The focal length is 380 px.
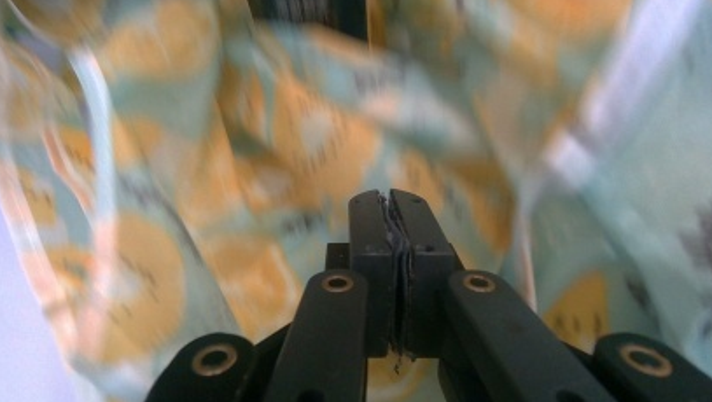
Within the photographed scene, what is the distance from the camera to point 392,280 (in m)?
0.08

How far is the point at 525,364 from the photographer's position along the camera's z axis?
5.1 cm

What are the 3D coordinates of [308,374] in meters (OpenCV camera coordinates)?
(-0.006, 0.023, 0.050)

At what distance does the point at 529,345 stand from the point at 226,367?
0.141 ft

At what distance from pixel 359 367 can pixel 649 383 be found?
38 mm

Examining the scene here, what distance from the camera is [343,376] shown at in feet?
0.16

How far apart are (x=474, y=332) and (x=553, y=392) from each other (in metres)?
0.01

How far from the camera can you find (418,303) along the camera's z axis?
75 millimetres

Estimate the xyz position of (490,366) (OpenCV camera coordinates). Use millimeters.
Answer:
(19, 23, 53)

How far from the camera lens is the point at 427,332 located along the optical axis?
7.6 cm

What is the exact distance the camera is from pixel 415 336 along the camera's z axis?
0.08 m

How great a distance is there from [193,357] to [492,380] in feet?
0.14

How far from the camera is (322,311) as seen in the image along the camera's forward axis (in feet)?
0.20

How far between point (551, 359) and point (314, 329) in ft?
0.11

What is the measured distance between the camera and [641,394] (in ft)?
0.16

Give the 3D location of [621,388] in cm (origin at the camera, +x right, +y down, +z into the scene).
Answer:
(3.6, 2.5, 5.1)

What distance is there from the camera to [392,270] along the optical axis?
76 millimetres
